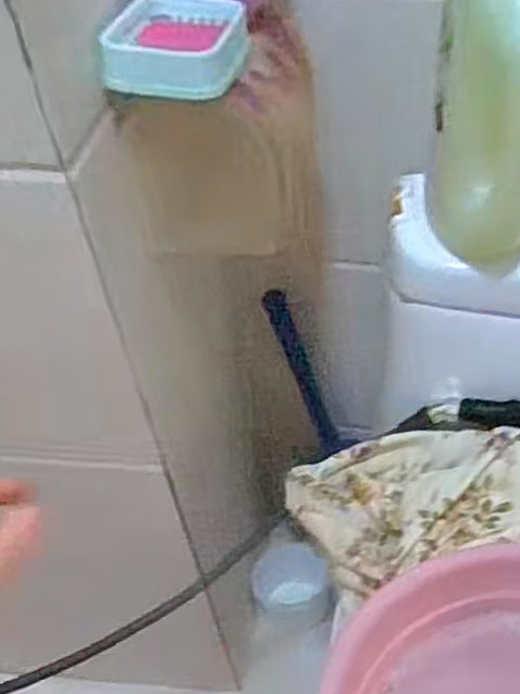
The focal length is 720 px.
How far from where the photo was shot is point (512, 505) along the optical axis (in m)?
0.66

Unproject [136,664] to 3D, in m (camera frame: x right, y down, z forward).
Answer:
(-0.195, 0.485, 1.066)

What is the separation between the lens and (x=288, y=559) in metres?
1.14

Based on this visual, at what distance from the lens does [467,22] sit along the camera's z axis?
0.60 meters

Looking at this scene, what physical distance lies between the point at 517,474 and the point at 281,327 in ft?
1.49

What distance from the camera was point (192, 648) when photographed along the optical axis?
43.02 inches

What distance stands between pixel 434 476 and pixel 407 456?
0.06 m

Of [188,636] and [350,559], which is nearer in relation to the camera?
[350,559]

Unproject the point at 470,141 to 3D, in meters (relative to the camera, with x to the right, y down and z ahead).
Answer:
(0.175, -0.161, 0.637)

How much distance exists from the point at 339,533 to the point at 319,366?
37.1 centimetres

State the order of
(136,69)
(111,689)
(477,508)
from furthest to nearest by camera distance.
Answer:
(111,689) → (477,508) → (136,69)

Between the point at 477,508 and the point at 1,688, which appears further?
the point at 1,688

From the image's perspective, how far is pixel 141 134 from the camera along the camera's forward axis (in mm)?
676

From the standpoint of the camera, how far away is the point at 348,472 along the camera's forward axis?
0.73 metres

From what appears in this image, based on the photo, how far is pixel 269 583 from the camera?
1.14 metres

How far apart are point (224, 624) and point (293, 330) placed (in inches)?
18.90

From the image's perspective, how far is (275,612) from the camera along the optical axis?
1.13 m

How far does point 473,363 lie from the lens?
760mm

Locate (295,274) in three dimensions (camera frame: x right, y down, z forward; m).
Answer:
(0.049, -0.083, 0.997)

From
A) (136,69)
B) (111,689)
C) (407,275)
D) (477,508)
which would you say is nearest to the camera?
(136,69)

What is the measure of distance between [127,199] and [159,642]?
687 mm

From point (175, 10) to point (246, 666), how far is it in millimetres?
882

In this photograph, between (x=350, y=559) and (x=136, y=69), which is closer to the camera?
(x=136, y=69)
